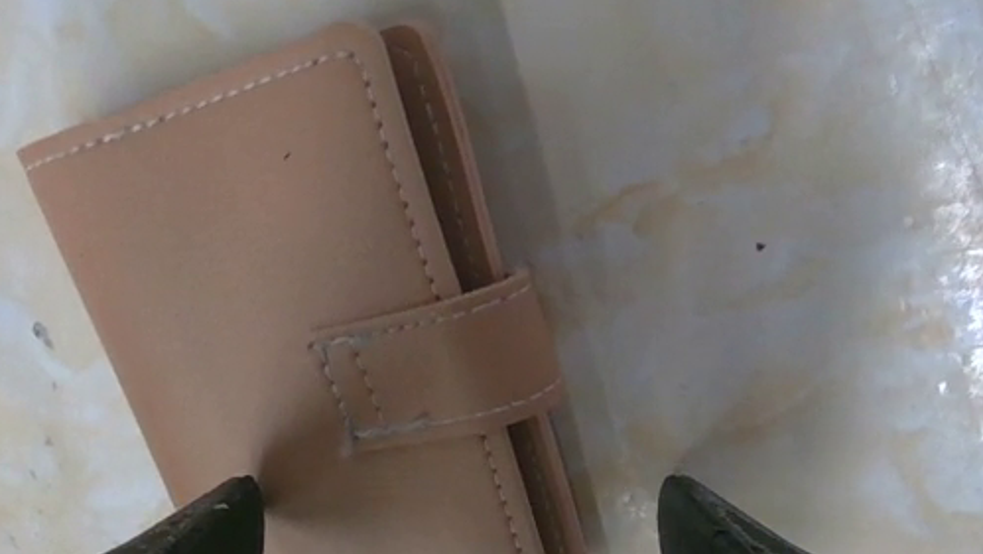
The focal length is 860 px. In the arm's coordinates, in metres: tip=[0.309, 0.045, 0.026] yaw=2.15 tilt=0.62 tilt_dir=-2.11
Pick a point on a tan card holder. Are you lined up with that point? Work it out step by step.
Tan card holder: at (324, 328)
Spot straight below the gripper: (460, 492)
Offset right in the picture ~ -0.021 m
Offset up in the picture ~ 0.029 m
Picture right, in the arm's axes = (cos(yaw), sin(yaw)) = (cos(2.15), sin(2.15)) = (-0.547, 0.837)
Picture up, in the arm's axes = (-sin(yaw), cos(yaw)) = (-0.837, -0.547)
Move = offset right * picture right + offset up * picture up = -0.021 * (-0.547, 0.837) + 0.029 * (-0.837, -0.547) = (-0.013, -0.033) m
Target = tip + move = (0.309, 0.045) + (-0.013, -0.033) = (0.296, 0.012) m
Distance to move = sqrt((-0.013)**2 + (-0.033)**2) = 0.035 m
Lined up (within 0.02 m)? 0.035 >= 0.02, so no
